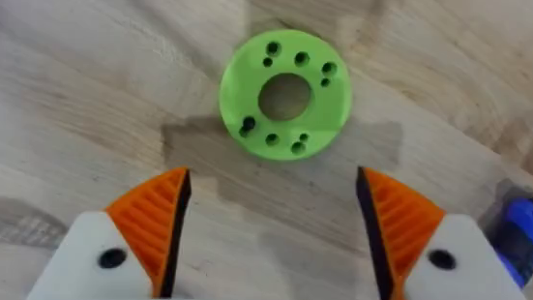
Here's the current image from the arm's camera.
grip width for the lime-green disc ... 9cm
